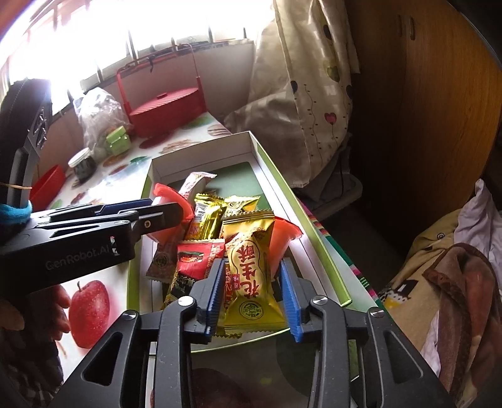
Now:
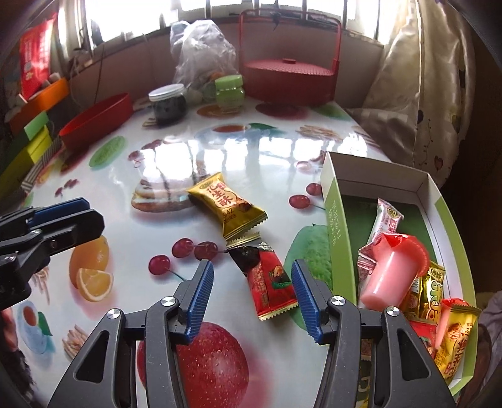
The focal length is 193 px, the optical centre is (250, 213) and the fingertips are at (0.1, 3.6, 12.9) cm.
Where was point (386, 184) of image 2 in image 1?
[217, 158]
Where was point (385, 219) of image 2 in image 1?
[186, 183]
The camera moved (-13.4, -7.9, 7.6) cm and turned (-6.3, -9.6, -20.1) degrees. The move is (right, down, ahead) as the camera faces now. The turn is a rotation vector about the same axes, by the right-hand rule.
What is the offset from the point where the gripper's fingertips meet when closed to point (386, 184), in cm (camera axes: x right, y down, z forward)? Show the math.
Same point in image 1: (217, 158)
Lens distortion: too large to triangulate
Depth by eye ≈ 18.5 cm
Right of the camera ≈ 16.1 cm
Down from the camera ≈ -3.4 cm
Offset = (right, down, depth) - fingertips = (16.1, -3.4, 18.5) - (0.1, 3.6, 12.9) = (16.0, -7.0, 5.6) cm
If I closed now, would that point be between the fingertips? no
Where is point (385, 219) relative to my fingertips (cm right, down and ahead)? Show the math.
Same point in image 1: (186, 183)
Lens distortion: too large to triangulate
Depth by eye ≈ 13.9 cm
Right of the camera ≈ 11.9 cm
Down from the camera ≈ 0.5 cm
Offset = (right, down, depth) - fingertips = (11.9, 0.5, 13.9) - (0.1, 3.6, 12.9) = (11.8, -3.1, 1.0) cm
If I closed now, would that point be between the fingertips? no
